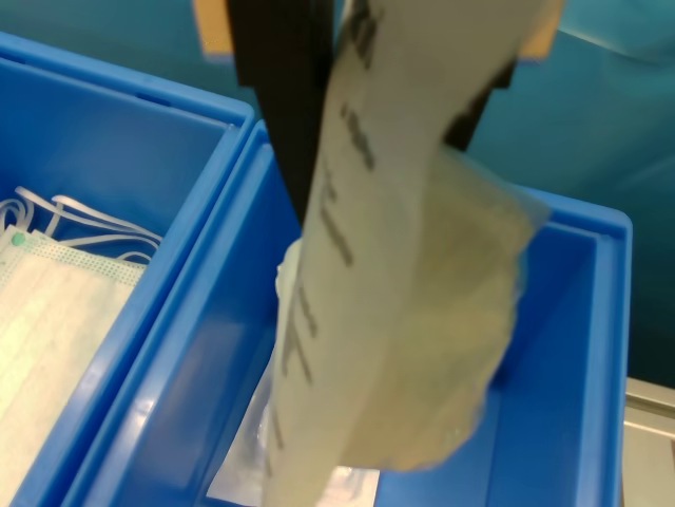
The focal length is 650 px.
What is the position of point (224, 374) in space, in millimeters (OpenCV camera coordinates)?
(-49, 51, 274)

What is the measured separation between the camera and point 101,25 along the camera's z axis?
441 millimetres

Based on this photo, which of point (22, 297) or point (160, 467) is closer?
point (160, 467)

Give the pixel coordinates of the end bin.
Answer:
[547,350]

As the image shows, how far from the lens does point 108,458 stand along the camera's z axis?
0.188m

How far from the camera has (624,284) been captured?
0.233m

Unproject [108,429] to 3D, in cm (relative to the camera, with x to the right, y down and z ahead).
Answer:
(-6.7, 5.1, 18.9)

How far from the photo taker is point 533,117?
0.407 meters

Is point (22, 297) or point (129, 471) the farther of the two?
point (22, 297)

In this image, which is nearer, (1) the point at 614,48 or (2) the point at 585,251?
(2) the point at 585,251

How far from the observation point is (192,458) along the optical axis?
26.0 centimetres

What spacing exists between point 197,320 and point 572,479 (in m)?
0.130

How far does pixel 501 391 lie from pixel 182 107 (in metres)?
0.209

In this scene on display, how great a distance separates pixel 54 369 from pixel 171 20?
0.775ft

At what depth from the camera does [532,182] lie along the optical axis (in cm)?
44.5

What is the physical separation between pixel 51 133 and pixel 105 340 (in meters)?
0.136

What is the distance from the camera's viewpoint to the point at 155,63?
45.5 cm

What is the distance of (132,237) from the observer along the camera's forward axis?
1.164 feet
